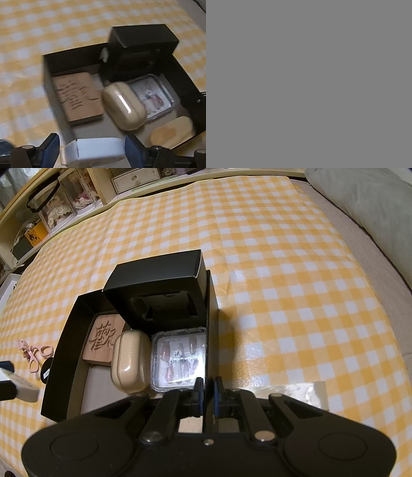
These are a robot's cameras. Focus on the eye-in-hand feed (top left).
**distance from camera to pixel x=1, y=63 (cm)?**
30.6

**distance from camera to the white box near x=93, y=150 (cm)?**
13.0

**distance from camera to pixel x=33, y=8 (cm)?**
39.0

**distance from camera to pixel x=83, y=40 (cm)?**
38.0

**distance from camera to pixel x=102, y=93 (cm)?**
30.0

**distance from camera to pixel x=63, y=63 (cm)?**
29.0

